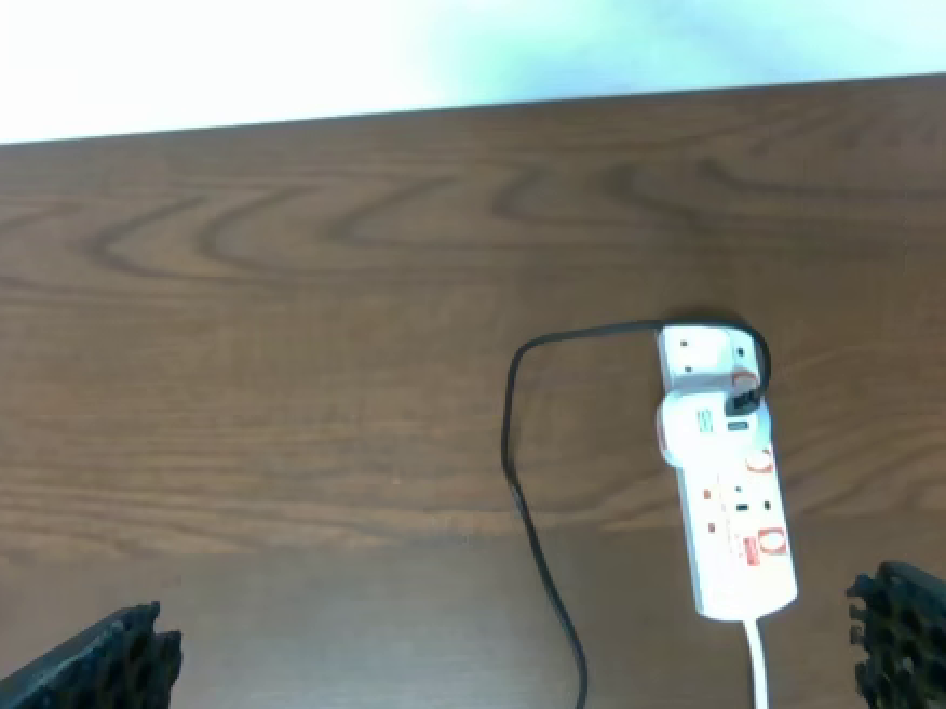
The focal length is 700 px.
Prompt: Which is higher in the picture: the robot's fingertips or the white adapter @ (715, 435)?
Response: The white adapter @ (715, 435) is higher in the picture.

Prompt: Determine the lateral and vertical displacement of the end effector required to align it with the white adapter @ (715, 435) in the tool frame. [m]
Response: Shift 0.146 metres to the right and 0.146 metres down.

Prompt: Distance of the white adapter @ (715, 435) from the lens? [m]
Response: 0.453 metres or so.

